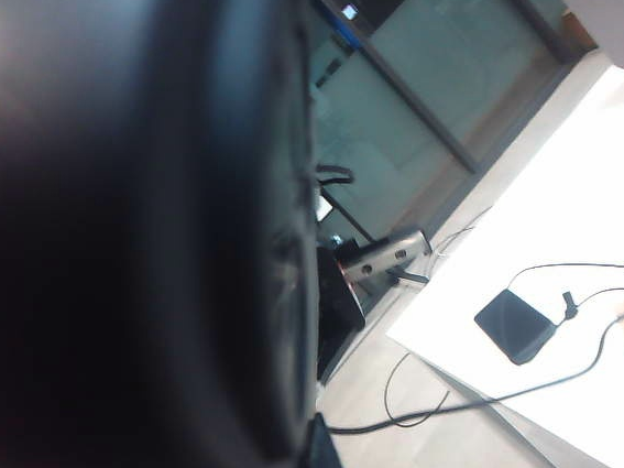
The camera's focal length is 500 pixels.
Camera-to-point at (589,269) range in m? ~0.67 metres
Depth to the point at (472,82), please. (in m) ~3.22 metres
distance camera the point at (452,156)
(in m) ~3.27 metres
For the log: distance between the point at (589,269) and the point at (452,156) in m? ~2.71 metres
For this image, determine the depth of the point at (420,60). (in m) ~3.15 metres
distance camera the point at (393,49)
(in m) ~3.11 metres
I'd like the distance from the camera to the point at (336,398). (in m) ~2.67 metres
